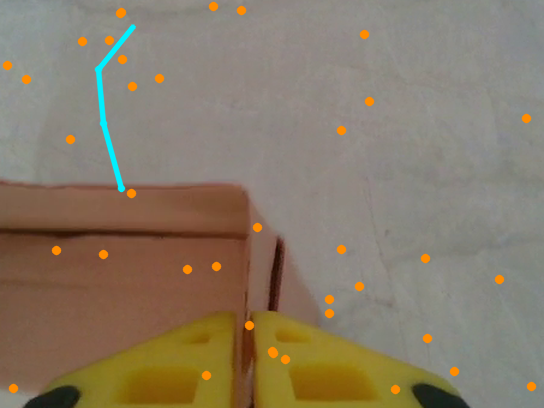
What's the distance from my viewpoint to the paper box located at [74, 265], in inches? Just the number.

4.8

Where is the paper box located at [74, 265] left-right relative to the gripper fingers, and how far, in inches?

1.7 to the left

